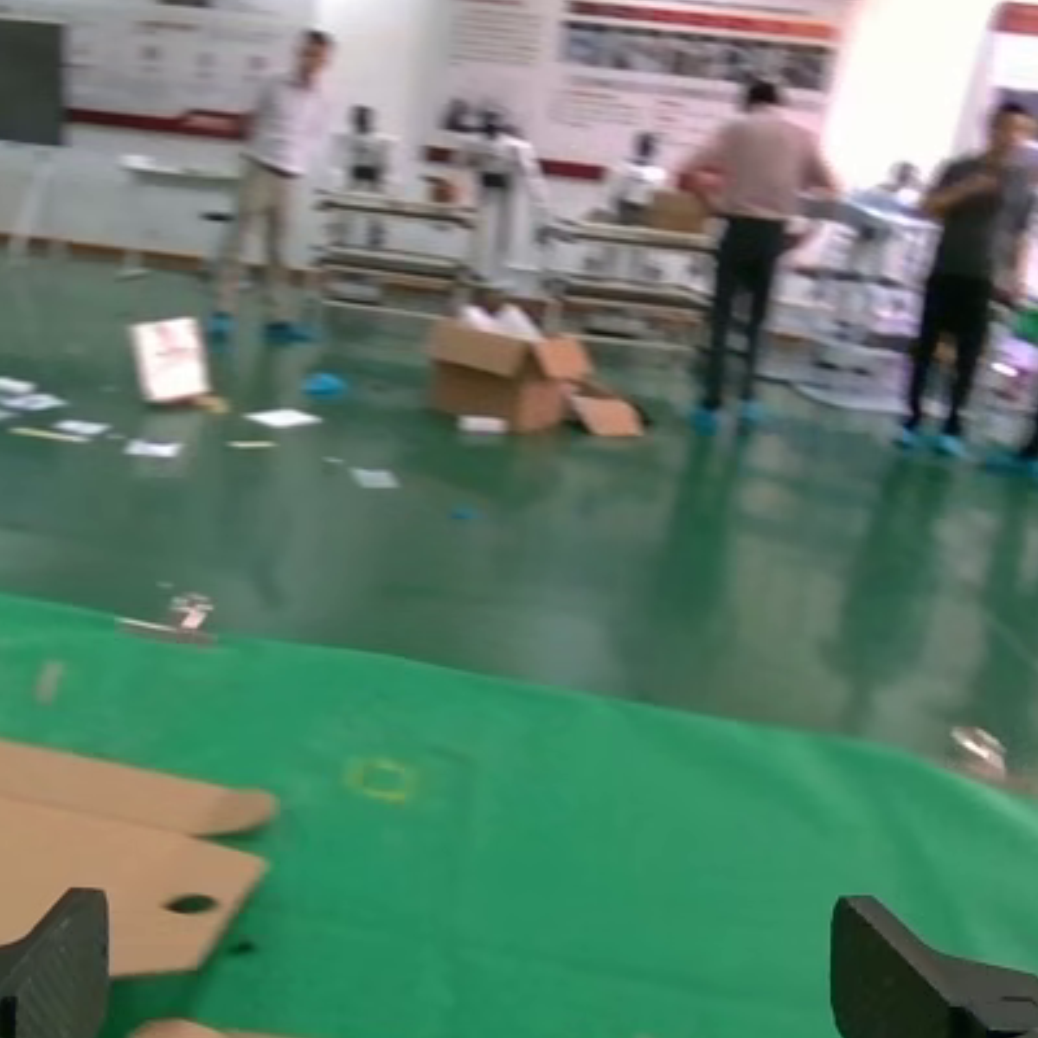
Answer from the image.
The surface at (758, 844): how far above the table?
0.0 cm
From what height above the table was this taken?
34.9 cm
